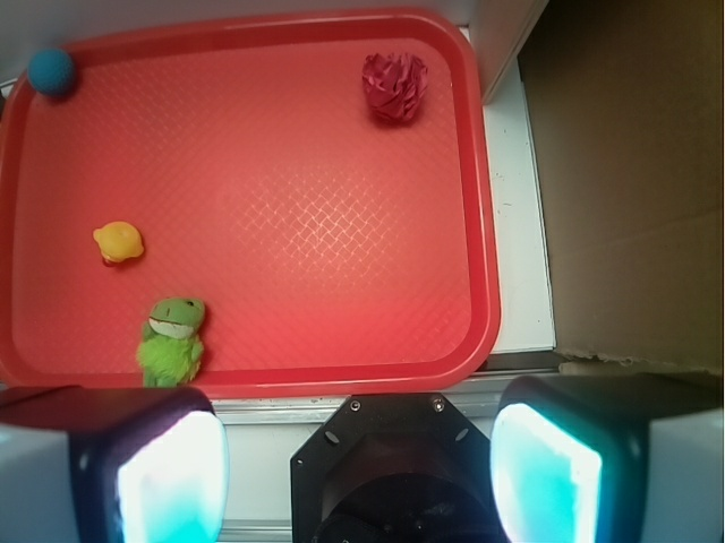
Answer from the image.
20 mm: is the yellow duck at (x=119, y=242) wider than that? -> yes
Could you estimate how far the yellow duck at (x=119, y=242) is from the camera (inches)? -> 11.9 in
